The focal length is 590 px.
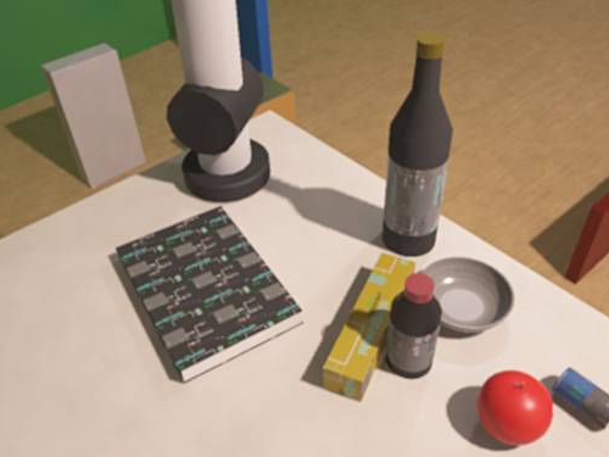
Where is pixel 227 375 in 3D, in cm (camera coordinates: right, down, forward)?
(-9.0, 17.1, 68.8)

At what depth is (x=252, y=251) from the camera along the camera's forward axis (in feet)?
2.62

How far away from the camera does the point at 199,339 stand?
696 mm

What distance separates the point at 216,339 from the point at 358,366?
17.2cm

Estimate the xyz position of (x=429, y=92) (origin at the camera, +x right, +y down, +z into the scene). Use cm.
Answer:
(14.1, -15.4, 66.5)

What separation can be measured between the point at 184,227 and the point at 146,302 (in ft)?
0.46

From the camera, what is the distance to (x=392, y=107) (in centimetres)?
249.0

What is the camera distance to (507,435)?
58.3cm

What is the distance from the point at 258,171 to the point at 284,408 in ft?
1.28

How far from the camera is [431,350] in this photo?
0.65 meters

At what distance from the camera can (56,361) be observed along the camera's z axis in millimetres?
711

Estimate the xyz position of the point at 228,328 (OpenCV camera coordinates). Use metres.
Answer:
(-0.091, 0.119, 0.706)

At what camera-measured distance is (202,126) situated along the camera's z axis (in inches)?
32.74

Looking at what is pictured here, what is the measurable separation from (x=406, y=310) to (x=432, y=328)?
35 millimetres

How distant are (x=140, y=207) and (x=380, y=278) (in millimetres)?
403

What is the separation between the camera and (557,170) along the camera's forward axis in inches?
84.32

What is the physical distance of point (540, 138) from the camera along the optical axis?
2.29 meters

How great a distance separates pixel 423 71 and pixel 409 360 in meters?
0.32
